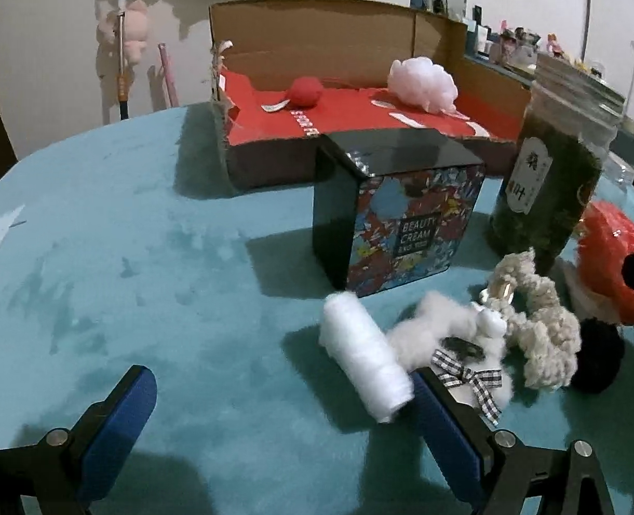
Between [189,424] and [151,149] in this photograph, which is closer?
[189,424]

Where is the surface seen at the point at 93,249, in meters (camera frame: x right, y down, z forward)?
(-0.140, -0.007, 0.167)

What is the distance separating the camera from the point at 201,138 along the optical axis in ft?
0.940

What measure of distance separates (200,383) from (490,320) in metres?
0.120

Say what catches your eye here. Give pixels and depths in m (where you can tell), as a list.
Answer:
- patterned cream box (396, 214): 0.123 m
- beige rope knot (542, 334)
- white cotton roll (365, 365): 0.102 m
- black pom-pom (599, 354)
- checked bow (454, 349): 0.113 m
- red ball (306, 92): 0.325 m

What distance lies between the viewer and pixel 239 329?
13.5 cm

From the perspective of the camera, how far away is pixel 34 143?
908 mm

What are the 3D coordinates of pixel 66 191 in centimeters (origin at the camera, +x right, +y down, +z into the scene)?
(-22.6, -6.6, 22.3)

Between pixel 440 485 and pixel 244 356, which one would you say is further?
pixel 244 356

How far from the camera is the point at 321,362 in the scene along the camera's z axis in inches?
4.96

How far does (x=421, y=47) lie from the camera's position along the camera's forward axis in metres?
0.392

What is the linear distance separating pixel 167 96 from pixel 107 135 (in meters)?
0.895

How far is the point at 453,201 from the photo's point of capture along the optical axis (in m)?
0.132

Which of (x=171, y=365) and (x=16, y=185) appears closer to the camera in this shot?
(x=171, y=365)

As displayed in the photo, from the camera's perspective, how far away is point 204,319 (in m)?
0.137

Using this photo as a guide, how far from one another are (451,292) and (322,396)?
8.8 centimetres

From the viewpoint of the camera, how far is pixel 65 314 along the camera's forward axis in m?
0.130

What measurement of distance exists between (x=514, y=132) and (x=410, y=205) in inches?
12.93
